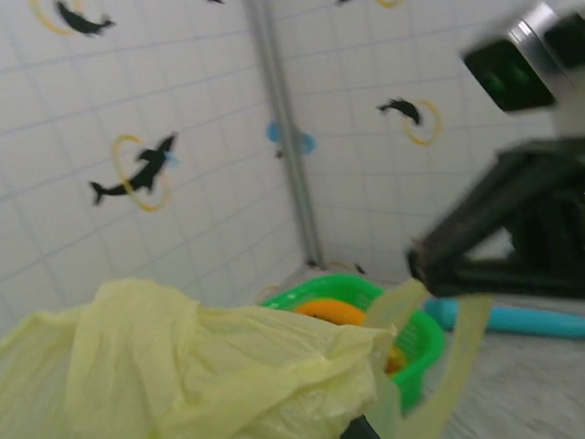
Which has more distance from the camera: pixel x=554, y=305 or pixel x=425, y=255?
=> pixel x=554, y=305
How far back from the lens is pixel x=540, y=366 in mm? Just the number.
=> 577
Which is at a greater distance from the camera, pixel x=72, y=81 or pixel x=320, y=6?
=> pixel x=320, y=6
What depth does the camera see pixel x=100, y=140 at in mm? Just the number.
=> 616
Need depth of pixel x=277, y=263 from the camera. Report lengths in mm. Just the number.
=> 945
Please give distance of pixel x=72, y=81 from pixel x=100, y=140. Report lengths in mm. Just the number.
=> 86
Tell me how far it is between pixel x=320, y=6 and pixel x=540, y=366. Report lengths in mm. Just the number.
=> 678
